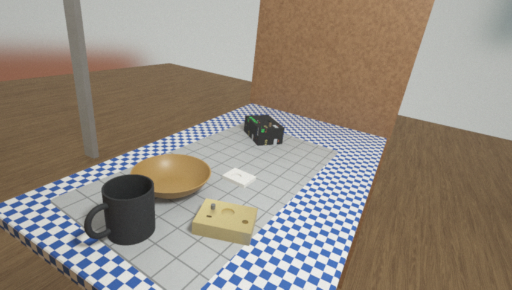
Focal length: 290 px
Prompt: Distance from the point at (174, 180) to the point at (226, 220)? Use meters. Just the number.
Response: 0.21

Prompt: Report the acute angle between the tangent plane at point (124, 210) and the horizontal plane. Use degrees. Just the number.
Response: 90

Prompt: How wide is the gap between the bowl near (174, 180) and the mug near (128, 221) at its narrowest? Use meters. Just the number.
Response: 0.02

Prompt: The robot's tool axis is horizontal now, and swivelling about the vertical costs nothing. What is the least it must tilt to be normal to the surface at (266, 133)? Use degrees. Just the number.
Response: 0

